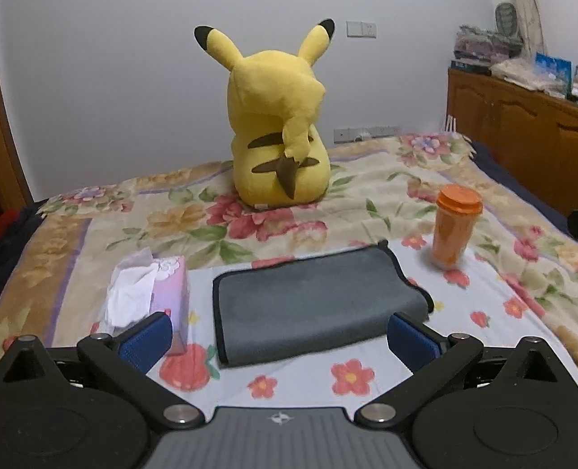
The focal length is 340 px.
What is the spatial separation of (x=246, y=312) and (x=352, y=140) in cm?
159.2

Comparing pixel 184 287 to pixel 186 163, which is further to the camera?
pixel 186 163

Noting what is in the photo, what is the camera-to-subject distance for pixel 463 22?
1513 mm

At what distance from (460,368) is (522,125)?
1685 millimetres

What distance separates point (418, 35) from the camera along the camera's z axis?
1.547 metres

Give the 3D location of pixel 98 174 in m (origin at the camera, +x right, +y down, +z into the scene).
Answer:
(-1.039, -0.332, 1.593)

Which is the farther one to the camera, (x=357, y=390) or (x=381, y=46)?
(x=381, y=46)

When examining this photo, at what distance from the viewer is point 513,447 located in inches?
1.62

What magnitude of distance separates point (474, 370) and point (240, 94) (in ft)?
2.203

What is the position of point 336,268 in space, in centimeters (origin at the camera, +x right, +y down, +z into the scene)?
(7.8, 5.6, 54.1)

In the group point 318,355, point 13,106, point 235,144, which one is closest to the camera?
point 318,355

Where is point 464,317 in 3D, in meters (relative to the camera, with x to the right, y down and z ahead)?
(0.262, 0.123, 0.438)

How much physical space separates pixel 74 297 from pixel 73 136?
1352 mm

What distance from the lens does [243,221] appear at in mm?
725

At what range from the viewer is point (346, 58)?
1.582 metres

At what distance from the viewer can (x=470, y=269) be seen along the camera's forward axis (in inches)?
20.84

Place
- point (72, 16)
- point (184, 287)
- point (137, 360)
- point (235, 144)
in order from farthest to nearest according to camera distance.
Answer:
point (72, 16), point (235, 144), point (184, 287), point (137, 360)

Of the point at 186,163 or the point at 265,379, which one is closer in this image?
the point at 265,379

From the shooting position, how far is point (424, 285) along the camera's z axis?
1.666 ft

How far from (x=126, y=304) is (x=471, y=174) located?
0.969 m

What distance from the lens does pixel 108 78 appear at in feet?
4.430

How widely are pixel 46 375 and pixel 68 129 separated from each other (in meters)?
1.841

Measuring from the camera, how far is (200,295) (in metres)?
0.511
